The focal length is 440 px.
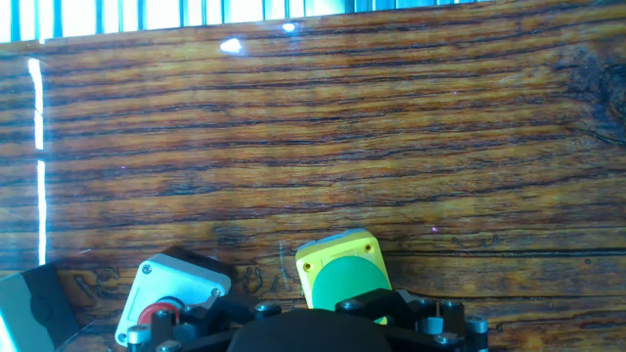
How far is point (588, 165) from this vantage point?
1.410 feet

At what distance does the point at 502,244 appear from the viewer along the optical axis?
42.8 cm

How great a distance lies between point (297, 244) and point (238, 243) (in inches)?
2.26

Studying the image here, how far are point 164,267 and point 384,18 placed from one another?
0.991ft

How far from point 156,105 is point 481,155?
317 millimetres

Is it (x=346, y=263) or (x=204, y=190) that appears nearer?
(x=346, y=263)

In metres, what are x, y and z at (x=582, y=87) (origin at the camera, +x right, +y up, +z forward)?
(0.258, 0.082, 0.430)

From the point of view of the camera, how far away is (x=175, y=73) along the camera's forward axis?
42.4cm

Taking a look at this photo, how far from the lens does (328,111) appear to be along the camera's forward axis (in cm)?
42.7

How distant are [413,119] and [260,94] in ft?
0.49

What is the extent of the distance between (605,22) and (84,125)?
513mm

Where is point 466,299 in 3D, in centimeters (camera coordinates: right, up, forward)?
(14.5, -12.3, 42.8)

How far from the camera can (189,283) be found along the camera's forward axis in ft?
1.17

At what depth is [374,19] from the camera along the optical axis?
428 mm

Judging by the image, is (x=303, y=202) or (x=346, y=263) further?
(x=303, y=202)

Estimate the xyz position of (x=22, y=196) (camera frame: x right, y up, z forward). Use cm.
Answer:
(-27.9, -2.3, 42.1)

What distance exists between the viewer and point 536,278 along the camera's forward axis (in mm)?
429

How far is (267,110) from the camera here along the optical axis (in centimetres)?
42.6

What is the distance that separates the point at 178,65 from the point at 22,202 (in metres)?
0.20

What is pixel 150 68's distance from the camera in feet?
1.39
